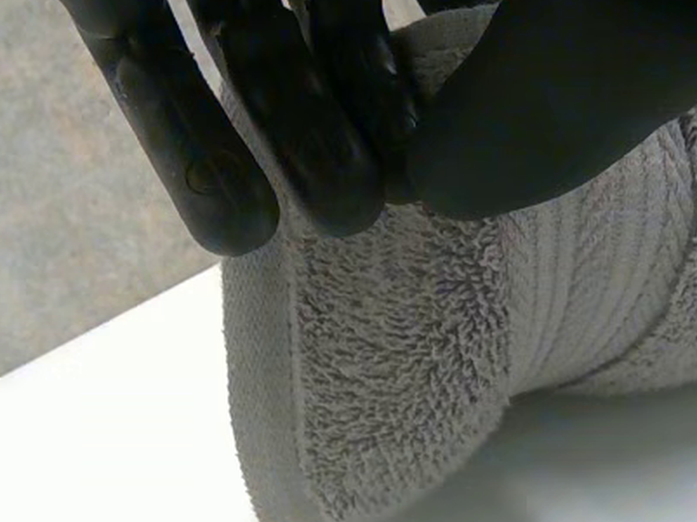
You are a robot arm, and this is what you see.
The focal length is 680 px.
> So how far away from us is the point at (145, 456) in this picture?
About 40.2cm.
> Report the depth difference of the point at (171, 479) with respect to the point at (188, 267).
About -28.2cm.
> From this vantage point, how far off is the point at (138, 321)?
About 60.3cm.
